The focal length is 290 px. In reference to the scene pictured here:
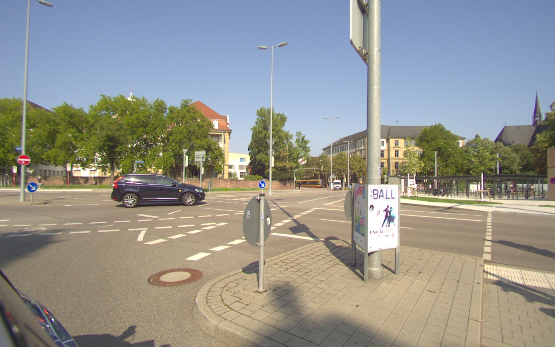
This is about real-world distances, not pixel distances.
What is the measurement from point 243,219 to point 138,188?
262 inches

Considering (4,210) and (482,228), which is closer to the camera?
(482,228)

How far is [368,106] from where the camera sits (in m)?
3.98

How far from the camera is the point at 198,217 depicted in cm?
1095

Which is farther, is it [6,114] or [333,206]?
[6,114]

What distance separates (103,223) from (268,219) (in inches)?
220

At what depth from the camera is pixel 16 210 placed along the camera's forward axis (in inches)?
544

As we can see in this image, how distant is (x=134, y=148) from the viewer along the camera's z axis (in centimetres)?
6043

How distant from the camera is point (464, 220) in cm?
1015

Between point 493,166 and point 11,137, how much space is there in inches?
2905

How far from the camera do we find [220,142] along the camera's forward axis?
77982mm

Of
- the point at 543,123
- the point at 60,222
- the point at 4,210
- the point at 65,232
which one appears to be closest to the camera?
the point at 65,232

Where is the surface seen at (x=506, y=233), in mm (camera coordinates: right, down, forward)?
(6302, 1601, 7796)

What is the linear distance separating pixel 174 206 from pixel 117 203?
2.66 metres

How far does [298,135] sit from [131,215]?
69.7 meters

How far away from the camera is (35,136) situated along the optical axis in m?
54.7

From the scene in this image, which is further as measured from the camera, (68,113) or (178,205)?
(68,113)

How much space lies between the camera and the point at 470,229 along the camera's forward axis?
8.41 m

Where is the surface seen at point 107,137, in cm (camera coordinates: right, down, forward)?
(-2387, -487, 4147)

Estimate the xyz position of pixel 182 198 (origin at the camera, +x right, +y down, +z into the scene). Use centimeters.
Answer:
(-470, 132, 1492)

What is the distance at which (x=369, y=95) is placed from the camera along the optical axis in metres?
4.09

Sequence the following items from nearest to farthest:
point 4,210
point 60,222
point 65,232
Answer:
point 65,232 < point 60,222 < point 4,210

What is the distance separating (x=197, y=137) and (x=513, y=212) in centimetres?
5470
